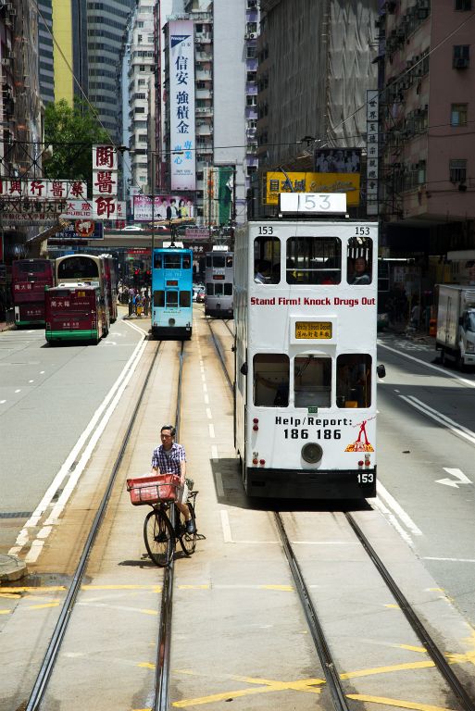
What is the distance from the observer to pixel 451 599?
13.3 m

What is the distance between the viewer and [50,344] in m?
56.3

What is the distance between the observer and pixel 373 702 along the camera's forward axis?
9750 millimetres

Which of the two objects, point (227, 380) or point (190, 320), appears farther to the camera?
point (190, 320)

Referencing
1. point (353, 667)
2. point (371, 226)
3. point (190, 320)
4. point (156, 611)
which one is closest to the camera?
point (353, 667)

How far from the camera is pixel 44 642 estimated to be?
11531 mm

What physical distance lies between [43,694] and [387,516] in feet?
30.4

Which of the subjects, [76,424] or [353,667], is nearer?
[353,667]

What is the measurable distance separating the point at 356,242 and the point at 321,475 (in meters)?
3.85

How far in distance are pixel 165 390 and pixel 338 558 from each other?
70.7 feet

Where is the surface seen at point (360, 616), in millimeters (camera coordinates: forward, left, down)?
(12539, -1410, 2983)

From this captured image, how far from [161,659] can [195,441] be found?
14.9 metres

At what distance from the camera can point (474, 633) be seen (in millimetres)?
11875

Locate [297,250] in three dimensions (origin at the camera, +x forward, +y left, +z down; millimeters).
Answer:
(17844, -980, -1712)

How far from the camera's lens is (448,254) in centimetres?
6500

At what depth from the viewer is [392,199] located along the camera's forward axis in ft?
240

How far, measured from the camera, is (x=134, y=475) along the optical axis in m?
21.6

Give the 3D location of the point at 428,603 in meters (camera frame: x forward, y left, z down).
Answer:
(13.07, -2.28, 2.96)

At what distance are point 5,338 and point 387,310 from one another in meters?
27.7

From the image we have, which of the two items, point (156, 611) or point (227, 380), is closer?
point (156, 611)

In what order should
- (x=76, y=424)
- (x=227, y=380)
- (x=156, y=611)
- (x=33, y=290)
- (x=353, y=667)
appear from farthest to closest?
(x=33, y=290)
(x=227, y=380)
(x=76, y=424)
(x=156, y=611)
(x=353, y=667)

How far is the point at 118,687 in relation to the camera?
1016 cm

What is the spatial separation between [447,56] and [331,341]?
48574 mm
